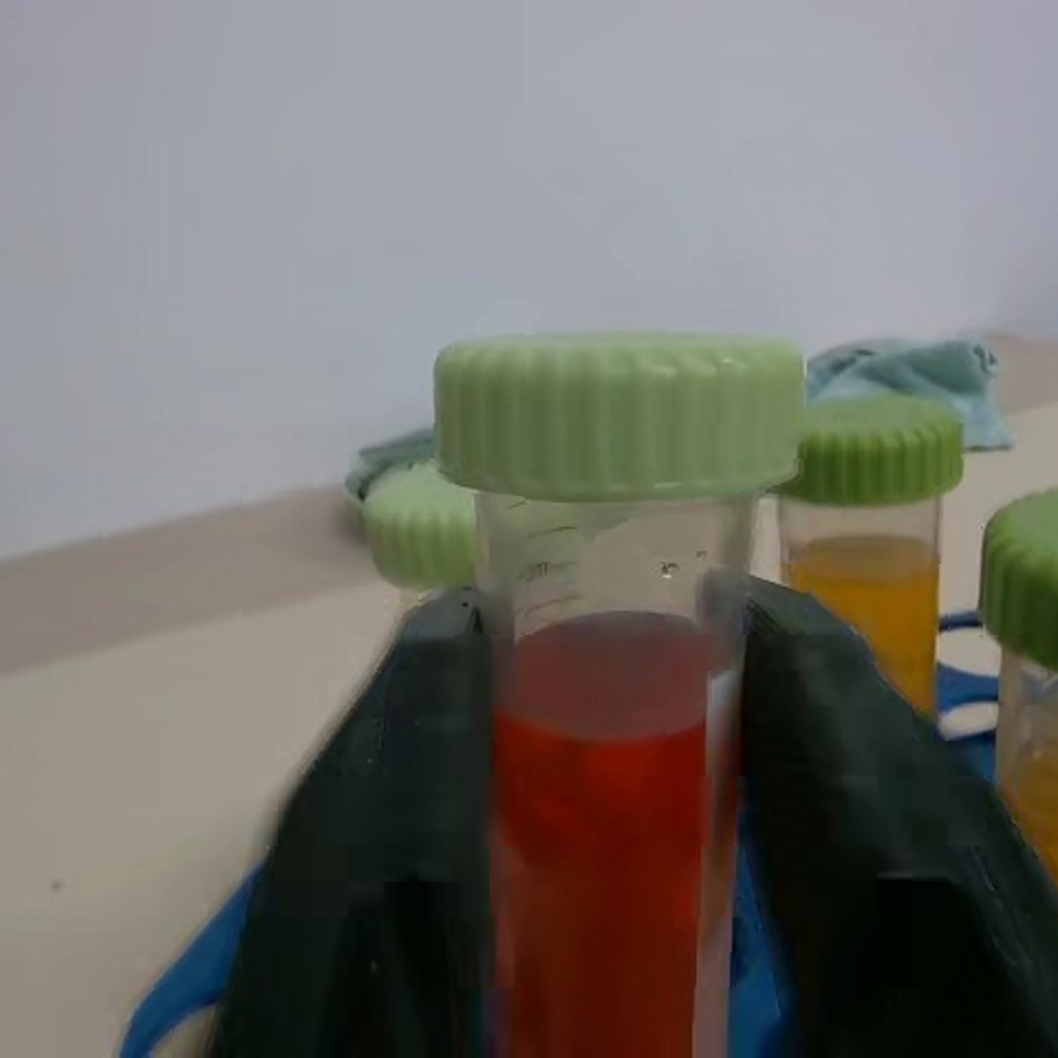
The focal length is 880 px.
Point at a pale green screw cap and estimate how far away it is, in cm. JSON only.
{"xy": [547, 417], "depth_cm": 7.5}
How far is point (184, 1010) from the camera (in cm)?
14.0
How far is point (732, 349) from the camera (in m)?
0.076
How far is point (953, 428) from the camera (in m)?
0.146
